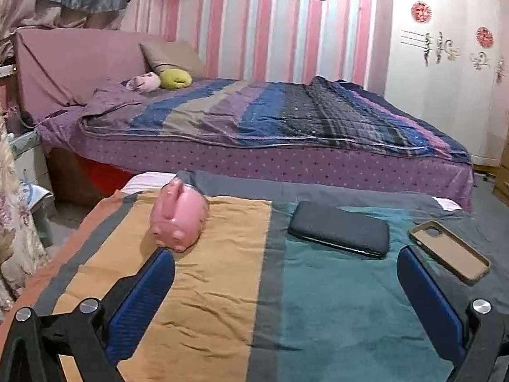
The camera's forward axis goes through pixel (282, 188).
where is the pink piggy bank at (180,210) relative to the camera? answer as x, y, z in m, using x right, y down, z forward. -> (-0.131, 0.046, 0.325)
